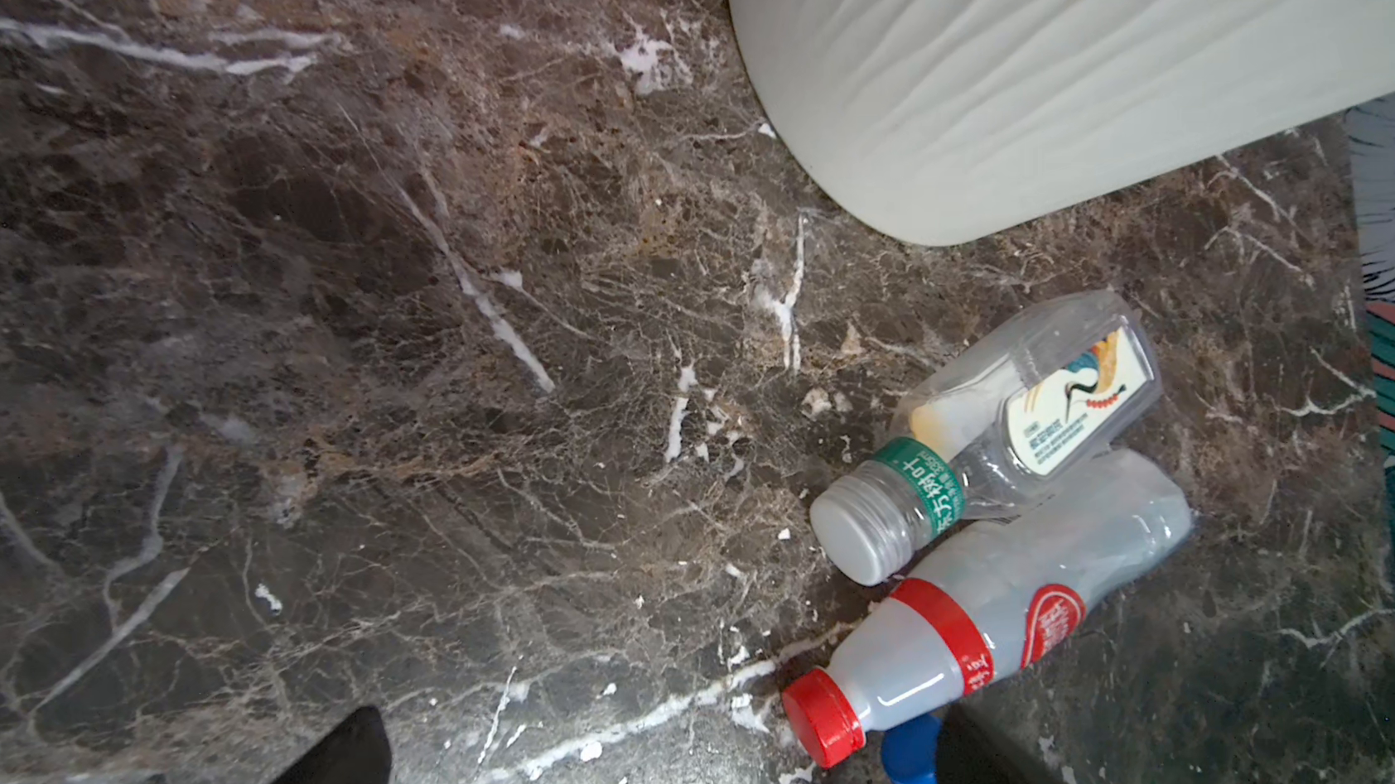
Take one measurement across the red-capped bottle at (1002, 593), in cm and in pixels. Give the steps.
Physical size ~ 20.1 cm
Edge pixels: (790, 721), (1178, 488)
Apparent size = sqrt((1178 - 790)**2 + (721 - 488)**2) = 453 px
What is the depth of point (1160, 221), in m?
0.39
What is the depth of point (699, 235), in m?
0.24
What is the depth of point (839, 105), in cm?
23.0
